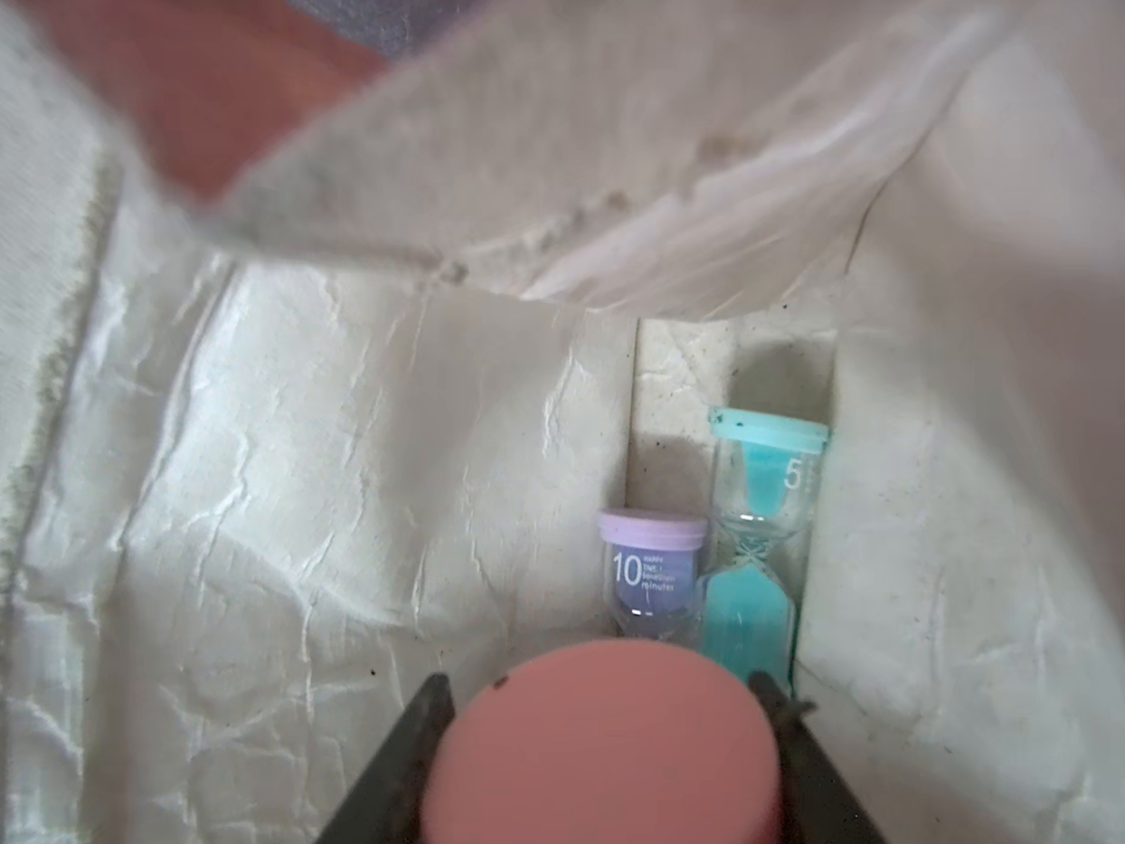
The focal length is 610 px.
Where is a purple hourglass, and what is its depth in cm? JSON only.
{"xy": [651, 564], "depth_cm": 23.2}
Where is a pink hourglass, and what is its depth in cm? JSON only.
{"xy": [604, 789], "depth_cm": 6.9}
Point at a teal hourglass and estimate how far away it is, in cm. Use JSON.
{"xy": [753, 582], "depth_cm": 22.4}
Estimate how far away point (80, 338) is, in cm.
10.7
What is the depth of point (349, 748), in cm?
17.8
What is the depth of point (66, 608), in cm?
13.2
